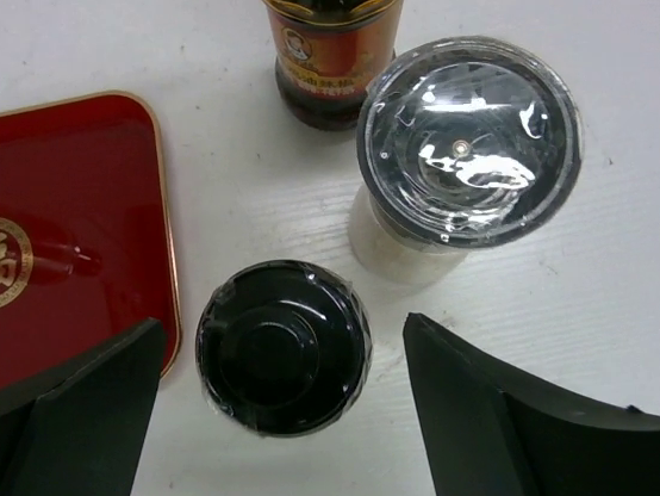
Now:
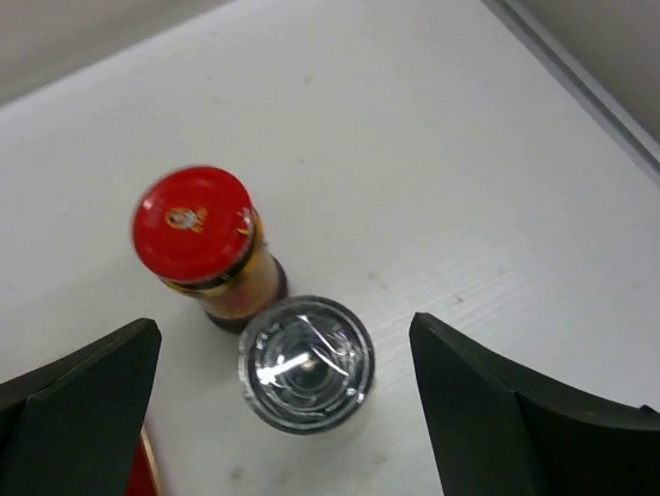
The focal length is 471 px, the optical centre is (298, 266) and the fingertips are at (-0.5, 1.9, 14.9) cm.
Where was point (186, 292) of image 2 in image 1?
[276, 7]
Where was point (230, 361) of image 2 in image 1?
[290, 159]
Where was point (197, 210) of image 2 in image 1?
out of view
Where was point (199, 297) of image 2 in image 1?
[291, 25]
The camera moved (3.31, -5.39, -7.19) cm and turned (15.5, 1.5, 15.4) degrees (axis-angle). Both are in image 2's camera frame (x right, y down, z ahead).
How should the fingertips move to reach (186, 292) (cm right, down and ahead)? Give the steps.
Same point in image 1: (276, 7)
Lens distortion: small
Without the rotation = (276, 7) rotated by (-15.5, -1.5, -15.4) degrees = (221, 168)
Parallax in y = 168 - 292 = -124 px
Pixels from centre = 168 - 266 = -98 px
Depth = (focal length · move down - pixels from centre · move ahead) / parallax = (471 · (-5.39) - (-98) · (-7.19)) / (-124) = (-2538.69 - 704.62) / (-124) = -3243.31 / (-124) = 26.2 cm
Right of the camera = (x - centre x) · depth / focal length = (186 - 298) · 26.2 / 471 = -6.2 cm
Down from the camera = (y - centre y) · depth / focal length = (292 - 266) · 26.2 / 471 = 1.4 cm
From the fingertips = (right, down, depth) - fingertips = (-6.2, 1.4, 26.2) - (-0.5, 1.9, 14.9) = (-5.7, -0.5, 11.3) cm
Would the fingertips close on that exact spot? no
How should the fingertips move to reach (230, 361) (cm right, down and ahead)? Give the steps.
Same point in image 1: (290, 159)
Lens distortion: small
Without the rotation = (290, 159) rotated by (-15.5, -1.5, -15.4) degrees = (267, 294)
Parallax in y = 294 - 361 = -67 px
Pixels from centre = 294 - 266 = 28 px
Depth = (focal length · move down - pixels from centre · move ahead) / parallax = (471 · (-5.39) - 28 · (-7.19)) / (-67) = (-2538.69 - (-201.32)) / (-67) = -2337.37 / (-67) = 34.9 cm
Right of the camera = (x - centre x) · depth / focal length = (230 - 298) · 34.9 / 471 = -5.0 cm
Down from the camera = (y - centre y) · depth / focal length = (361 - 266) · 34.9 / 471 = 7.0 cm
From the fingertips = (right, down, depth) - fingertips = (-5.0, 7.0, 34.9) - (-0.5, 1.9, 14.9) = (-4.5, 5.1, 20.0) cm
Would the fingertips close on that exact spot? no
